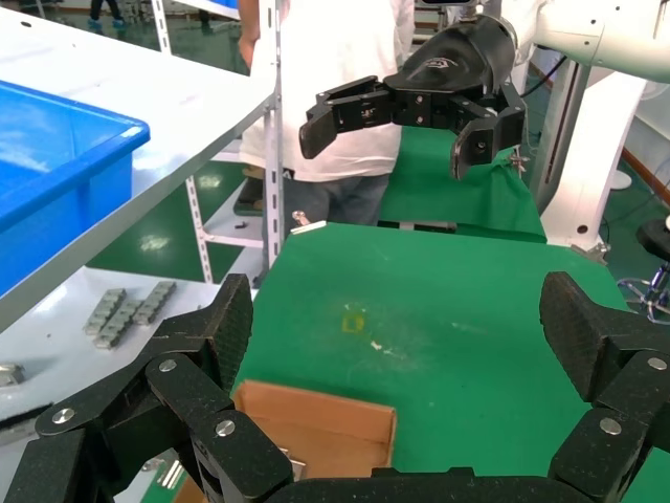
What's the camera's distance to the spot at column 74, row 48?
A. 701 millimetres B. 1317 millimetres
-> A
What's the camera's distance to the spot at column 39, row 402?
A. 465 millimetres B. 723 millimetres
-> B
What's the camera's distance to the spot at column 633, row 168?
A. 3301 millimetres B. 6158 millimetres C. 1769 millimetres
-> A
What's the camera's distance to the spot at column 54, row 118?
A. 1278 millimetres B. 401 millimetres C. 716 millimetres D. 225 millimetres
-> B
What's the camera's distance to the spot at column 115, row 30?
A. 4787 millimetres B. 3158 millimetres
-> A
What's the camera's distance to the spot at column 267, row 293?
A. 753 millimetres B. 1402 millimetres
-> A
Guess how far the spot at column 405, row 186 is from the lens.
A. 755 millimetres B. 1415 millimetres
-> B
